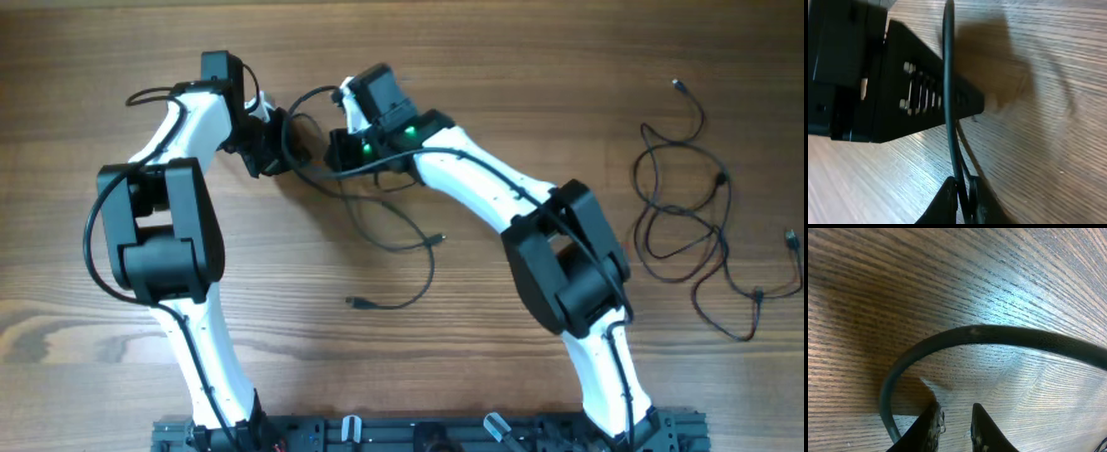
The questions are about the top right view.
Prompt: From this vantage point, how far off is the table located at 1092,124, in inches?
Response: 4.6 inches

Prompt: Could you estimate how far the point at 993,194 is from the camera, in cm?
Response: 15.4 centimetres

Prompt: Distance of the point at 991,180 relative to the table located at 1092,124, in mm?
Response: 81 millimetres

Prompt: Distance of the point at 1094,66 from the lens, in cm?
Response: 11.8 centimetres

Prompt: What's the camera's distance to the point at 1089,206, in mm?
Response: 117 millimetres

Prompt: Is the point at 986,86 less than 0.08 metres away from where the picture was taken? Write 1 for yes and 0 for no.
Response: 0

